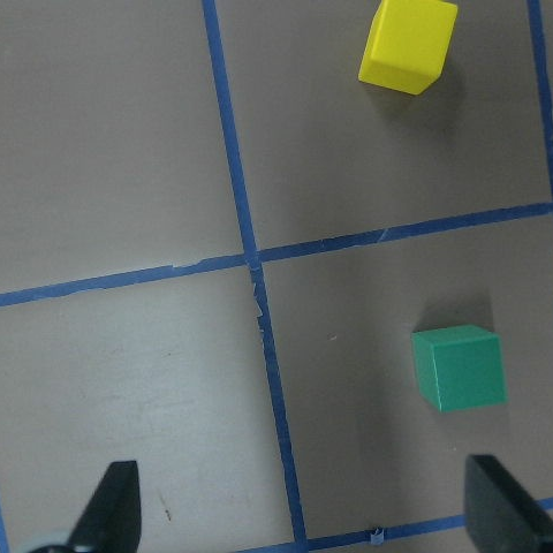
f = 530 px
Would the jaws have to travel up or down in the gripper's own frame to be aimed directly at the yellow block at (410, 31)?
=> Move the gripper up.
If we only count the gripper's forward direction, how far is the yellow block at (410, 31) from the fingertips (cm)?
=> About 21.9 cm, forward only.
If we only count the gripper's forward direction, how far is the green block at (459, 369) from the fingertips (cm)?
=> About 20.7 cm, forward only.
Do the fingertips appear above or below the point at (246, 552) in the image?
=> The fingertips appear above the point at (246, 552) in the image.
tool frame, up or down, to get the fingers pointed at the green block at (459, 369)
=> The gripper should go down.
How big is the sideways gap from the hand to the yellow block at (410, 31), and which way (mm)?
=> Looks like 88 mm right.
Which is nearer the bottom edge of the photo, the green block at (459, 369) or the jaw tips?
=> The jaw tips are closer to the bottom edge than the green block at (459, 369).
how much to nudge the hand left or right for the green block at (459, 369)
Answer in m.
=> Just about 0.126 m right.
